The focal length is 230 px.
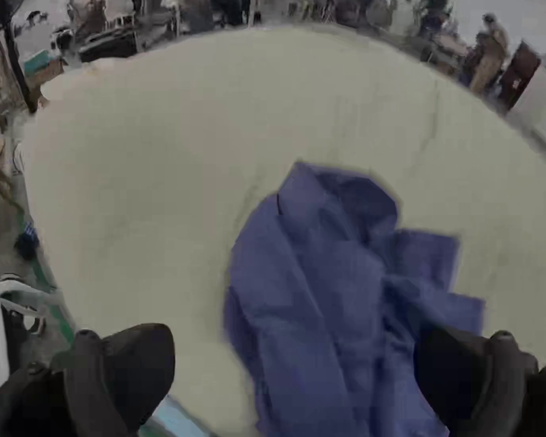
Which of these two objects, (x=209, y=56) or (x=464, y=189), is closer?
(x=464, y=189)

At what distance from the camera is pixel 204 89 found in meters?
0.35

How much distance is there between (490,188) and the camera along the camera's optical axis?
29.6 centimetres

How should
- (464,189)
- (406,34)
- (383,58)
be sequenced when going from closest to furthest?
(464,189) → (383,58) → (406,34)

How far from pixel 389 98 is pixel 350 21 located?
15.152 feet

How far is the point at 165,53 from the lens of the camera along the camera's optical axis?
0.47 m

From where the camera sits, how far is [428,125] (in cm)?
37.3

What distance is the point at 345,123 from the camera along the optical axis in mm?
324

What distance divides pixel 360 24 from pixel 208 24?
3365 millimetres

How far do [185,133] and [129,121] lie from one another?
11.4cm

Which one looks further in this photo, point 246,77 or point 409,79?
point 409,79

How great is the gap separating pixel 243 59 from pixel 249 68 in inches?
2.46

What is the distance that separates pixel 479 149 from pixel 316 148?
44.8 cm

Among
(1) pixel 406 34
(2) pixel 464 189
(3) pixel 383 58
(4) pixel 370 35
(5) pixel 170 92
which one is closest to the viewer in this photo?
(2) pixel 464 189

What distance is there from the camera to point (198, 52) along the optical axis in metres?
0.47

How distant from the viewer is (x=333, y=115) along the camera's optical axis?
0.33 metres

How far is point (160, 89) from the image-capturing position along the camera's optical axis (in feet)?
1.14

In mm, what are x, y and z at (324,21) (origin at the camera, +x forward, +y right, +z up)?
(3469, 960, 4096)

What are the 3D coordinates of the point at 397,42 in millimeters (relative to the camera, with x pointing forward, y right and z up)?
(3046, 2300, 3398)

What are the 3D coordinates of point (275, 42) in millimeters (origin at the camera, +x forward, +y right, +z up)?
(549, -3, 525)

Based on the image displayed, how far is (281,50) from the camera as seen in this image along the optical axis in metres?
0.51

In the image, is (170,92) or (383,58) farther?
(383,58)

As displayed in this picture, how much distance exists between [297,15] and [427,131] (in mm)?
5158
